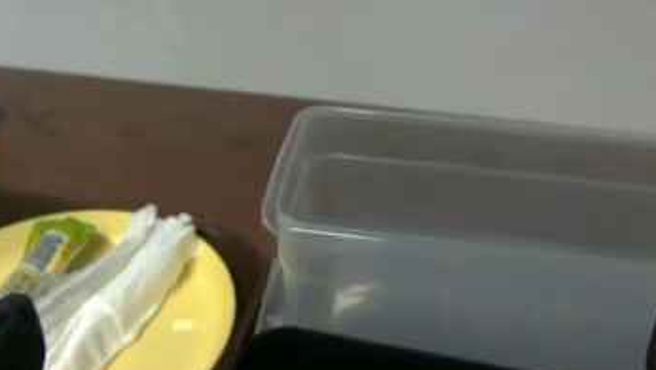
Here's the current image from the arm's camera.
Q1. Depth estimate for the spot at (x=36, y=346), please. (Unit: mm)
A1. Approximately 101 mm

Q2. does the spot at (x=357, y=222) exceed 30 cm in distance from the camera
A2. Yes

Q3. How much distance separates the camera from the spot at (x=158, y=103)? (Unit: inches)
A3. Approximately 24.3 in

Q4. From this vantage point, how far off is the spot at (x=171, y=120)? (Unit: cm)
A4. Approximately 58.9 cm

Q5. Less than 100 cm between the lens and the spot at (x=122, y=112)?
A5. Yes

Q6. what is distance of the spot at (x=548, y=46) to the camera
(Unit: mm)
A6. Approximately 584 mm

